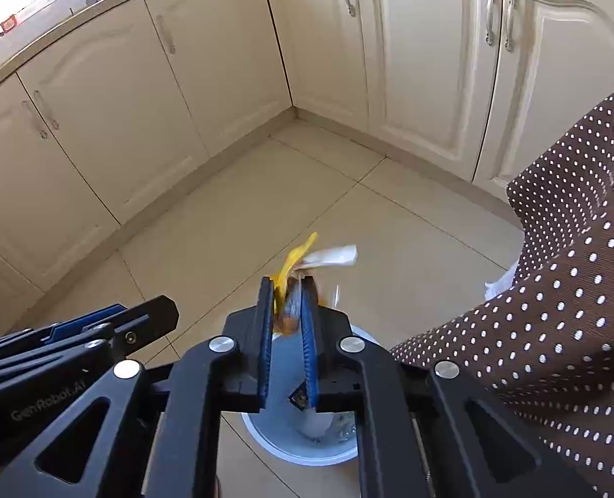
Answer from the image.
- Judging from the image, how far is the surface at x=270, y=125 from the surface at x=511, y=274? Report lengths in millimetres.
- 1130 mm
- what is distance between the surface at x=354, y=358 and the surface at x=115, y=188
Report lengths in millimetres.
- 1061 mm
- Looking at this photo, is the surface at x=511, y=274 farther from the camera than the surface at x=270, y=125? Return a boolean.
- false
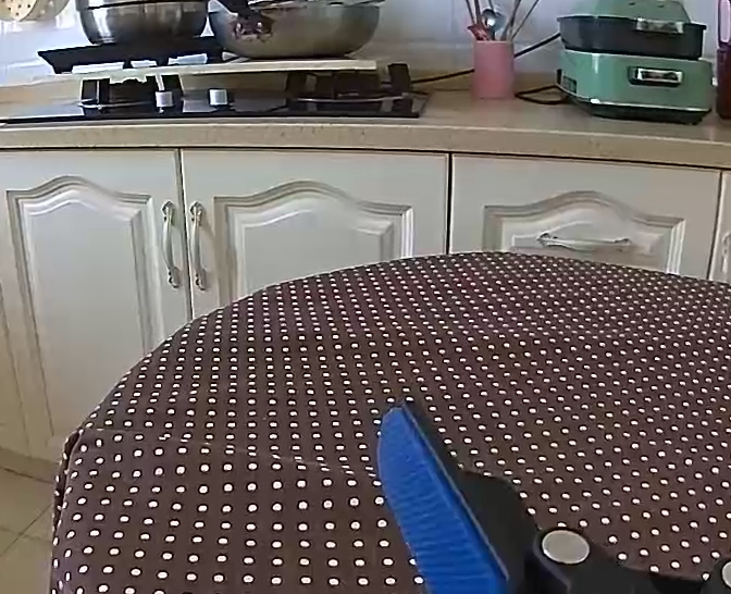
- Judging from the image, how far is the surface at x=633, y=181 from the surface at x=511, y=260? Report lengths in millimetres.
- 360 mm
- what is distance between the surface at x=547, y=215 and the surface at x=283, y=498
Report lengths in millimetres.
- 708 mm
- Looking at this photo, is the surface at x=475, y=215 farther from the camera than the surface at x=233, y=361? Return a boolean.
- true
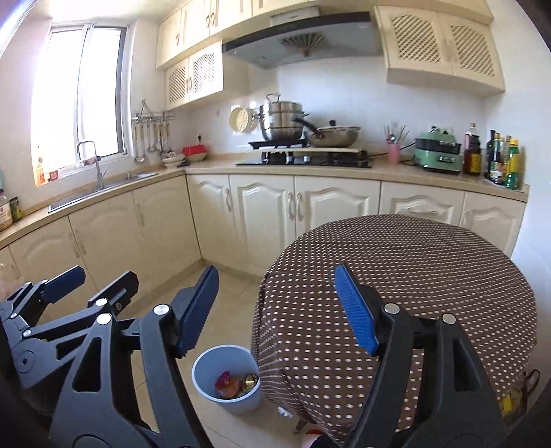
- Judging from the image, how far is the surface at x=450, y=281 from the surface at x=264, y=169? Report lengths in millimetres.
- 949 mm
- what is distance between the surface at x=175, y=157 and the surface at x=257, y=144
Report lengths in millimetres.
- 885 mm
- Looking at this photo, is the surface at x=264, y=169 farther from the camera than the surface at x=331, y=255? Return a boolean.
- true
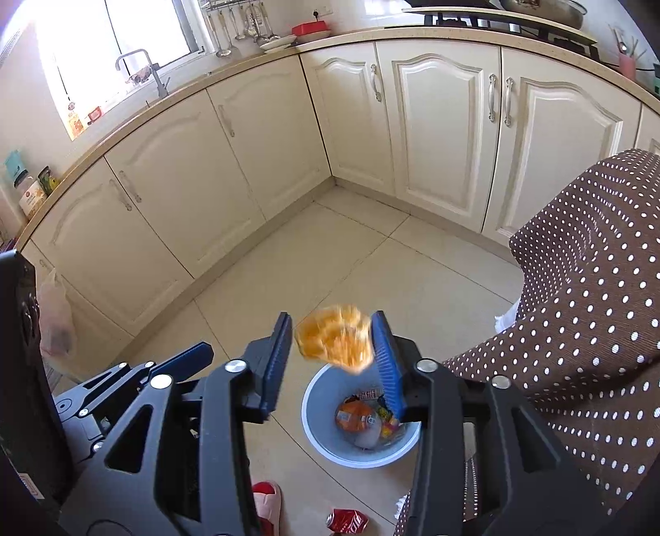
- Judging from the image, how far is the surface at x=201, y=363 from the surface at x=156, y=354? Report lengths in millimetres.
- 1081 mm
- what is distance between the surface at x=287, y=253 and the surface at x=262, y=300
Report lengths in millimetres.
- 255 mm
